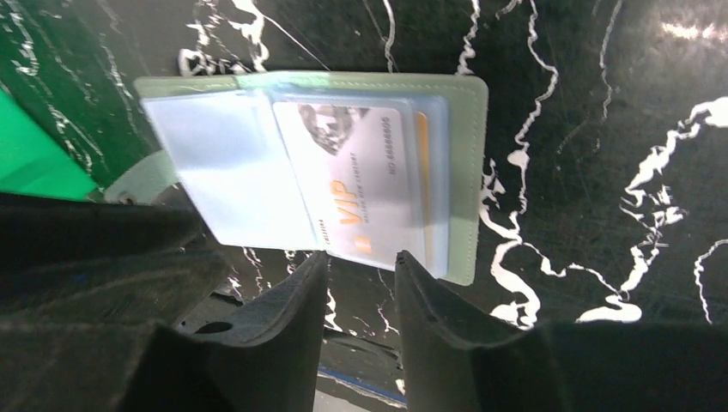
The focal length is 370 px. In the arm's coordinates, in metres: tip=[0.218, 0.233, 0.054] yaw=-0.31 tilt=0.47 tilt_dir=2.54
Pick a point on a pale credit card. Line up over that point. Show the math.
Pale credit card: at (342, 139)
Going straight down, the gripper lands at: (372, 212)
Offset right in the picture: about -0.012 m
Offset up in the picture: about 0.035 m
Picture right, in the arm's axes = (cos(yaw), sin(yaw)) = (cos(-0.31), sin(-0.31)) = (0.952, -0.305)
Picture up, in the arm's axes = (-sin(yaw), cos(yaw)) = (0.305, 0.952)
Move = offset right * picture right + offset up * picture up = -0.012 * (0.952, -0.305) + 0.035 * (0.305, 0.952) = (-0.001, 0.037) m
Target = tip + move = (0.218, 0.233) + (-0.001, 0.037) = (0.217, 0.270) m
Length of the move = sqrt((-0.001)^2 + 0.037^2) = 0.037 m
Lined up before moving (within 0.02 m)? 0.037 >= 0.02, so no
